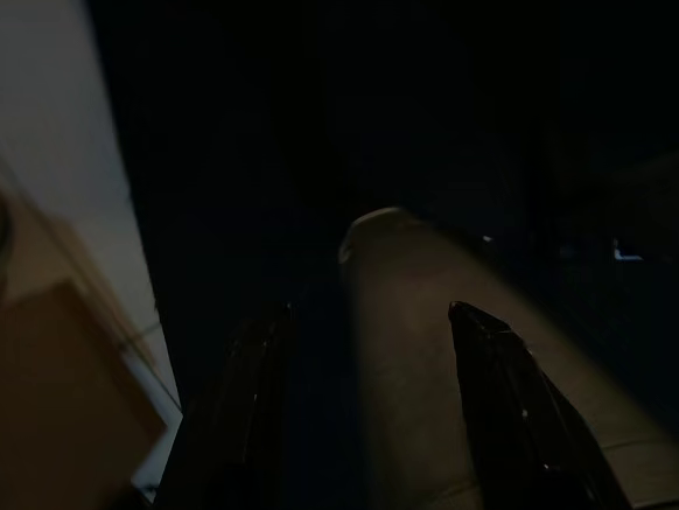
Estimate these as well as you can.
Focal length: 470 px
Point (236, 390) and point (147, 355): which of them is farther from the lens?
point (147, 355)

What's the depth to point (144, 353)? I need it in inches. Number only.
30.1

Guess how far point (212, 400) is from the lens. I need it in inches. Number only.
2.9

Say the depth of point (221, 385). I need it in inches. Number only.
3.0

